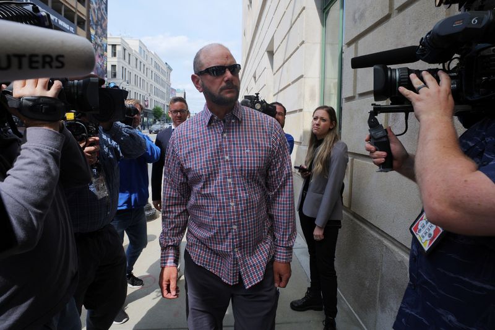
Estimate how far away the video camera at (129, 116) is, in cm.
322.5
